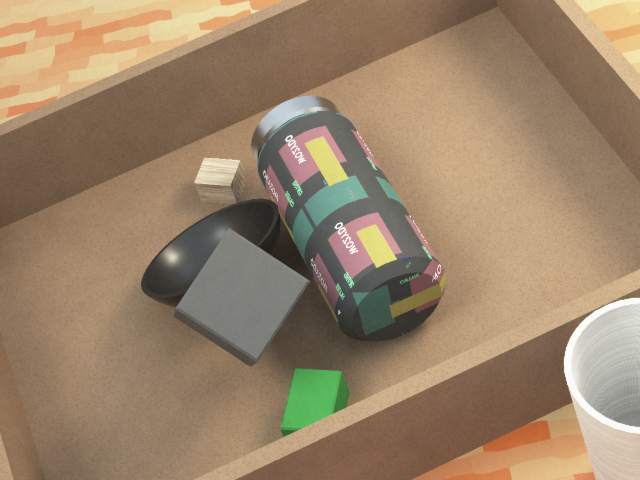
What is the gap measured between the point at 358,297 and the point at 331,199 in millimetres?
63

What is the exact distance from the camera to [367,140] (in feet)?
2.735

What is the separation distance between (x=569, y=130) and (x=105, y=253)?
0.297 metres

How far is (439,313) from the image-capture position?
29.21 inches

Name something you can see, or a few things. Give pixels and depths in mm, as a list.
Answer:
- jar [346, 220]: 713 mm

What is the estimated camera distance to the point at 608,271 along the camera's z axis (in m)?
0.736

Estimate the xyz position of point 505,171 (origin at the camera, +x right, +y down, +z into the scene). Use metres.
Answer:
(0.112, -0.041, 0.795)

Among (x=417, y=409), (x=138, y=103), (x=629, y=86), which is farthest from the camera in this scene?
(x=138, y=103)

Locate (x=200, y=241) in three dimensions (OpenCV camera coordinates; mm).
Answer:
(-73, 1, 801)

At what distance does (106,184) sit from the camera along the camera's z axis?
856 millimetres

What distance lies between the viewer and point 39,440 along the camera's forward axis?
29.28 inches

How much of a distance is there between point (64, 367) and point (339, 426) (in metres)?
0.216

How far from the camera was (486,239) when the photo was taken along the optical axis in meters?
0.767

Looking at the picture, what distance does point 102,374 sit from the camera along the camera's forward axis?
763 mm

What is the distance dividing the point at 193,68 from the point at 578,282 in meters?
0.273

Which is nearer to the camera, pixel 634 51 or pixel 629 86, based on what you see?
pixel 629 86

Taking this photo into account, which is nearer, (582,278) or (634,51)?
(582,278)

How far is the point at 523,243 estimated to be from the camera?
76.0cm
